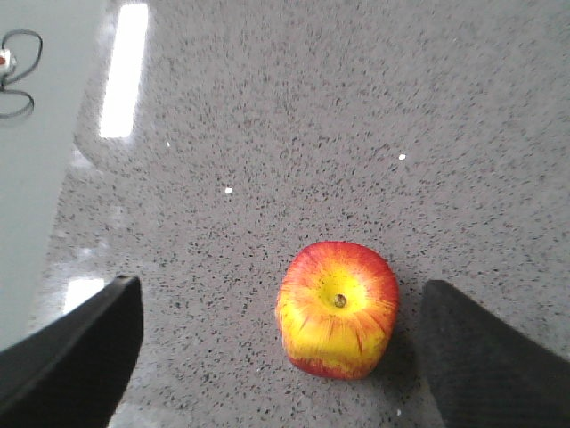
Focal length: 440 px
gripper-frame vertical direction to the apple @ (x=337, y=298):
Down
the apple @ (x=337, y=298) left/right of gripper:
Right
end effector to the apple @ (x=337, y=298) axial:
9 centimeters
